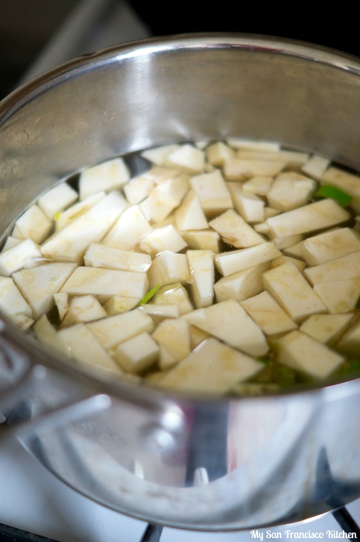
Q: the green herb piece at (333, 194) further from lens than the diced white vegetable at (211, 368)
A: Yes.
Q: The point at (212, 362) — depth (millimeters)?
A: Approximately 344 mm.
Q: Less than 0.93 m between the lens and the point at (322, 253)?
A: Yes.
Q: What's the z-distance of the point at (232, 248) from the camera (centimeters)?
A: Approximately 41.8 cm.
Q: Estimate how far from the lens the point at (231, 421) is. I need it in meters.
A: Approximately 0.278 m.
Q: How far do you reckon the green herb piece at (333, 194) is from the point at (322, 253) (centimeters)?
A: Approximately 5.2 cm.
